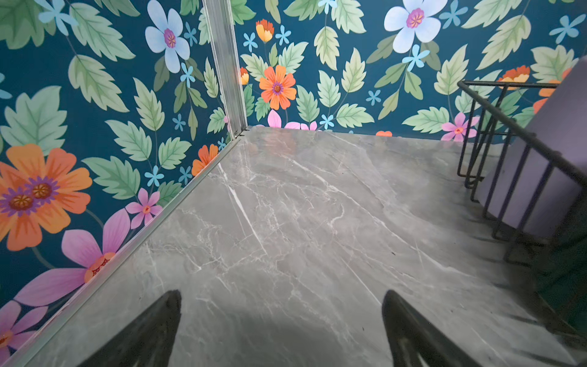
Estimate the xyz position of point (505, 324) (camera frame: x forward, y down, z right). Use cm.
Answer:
(16.0, 10.1, 17.5)

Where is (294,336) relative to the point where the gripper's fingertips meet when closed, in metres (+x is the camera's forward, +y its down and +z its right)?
(0.068, 0.061, 0.011)

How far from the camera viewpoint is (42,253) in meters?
0.221

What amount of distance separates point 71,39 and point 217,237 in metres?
0.258

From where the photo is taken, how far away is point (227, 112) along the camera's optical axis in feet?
1.665

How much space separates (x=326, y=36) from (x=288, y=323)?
0.436 meters

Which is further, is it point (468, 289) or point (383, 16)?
point (383, 16)

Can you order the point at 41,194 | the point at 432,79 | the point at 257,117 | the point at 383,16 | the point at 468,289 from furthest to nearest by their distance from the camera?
the point at 257,117 > the point at 432,79 > the point at 383,16 > the point at 41,194 > the point at 468,289

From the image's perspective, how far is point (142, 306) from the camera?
18.7cm

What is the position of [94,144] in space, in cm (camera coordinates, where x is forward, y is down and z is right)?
(25.6, -4.8, -23.3)

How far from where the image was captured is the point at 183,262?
0.719 feet

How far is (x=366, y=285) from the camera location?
0.188 meters

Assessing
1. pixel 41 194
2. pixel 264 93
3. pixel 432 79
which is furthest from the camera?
pixel 264 93

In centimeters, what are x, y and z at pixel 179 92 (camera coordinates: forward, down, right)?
(36.8, -15.6, -18.3)

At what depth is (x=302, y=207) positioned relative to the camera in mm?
271

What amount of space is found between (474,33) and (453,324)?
0.408 m

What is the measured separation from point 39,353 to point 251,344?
0.172 m

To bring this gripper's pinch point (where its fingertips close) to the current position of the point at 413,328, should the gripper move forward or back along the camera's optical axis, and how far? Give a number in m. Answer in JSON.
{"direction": "back", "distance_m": 0.025}

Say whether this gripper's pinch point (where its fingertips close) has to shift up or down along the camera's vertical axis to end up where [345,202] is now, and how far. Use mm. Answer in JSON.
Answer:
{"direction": "up", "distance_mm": 30}

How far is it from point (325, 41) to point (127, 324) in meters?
0.480

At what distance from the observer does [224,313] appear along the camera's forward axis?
179 millimetres

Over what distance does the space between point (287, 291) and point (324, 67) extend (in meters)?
0.396

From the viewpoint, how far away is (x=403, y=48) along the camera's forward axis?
1.190 ft

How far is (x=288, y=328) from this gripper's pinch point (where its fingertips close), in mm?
93

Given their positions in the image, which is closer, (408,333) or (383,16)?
(408,333)

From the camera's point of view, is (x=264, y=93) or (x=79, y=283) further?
(x=264, y=93)

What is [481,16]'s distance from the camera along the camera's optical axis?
316 millimetres
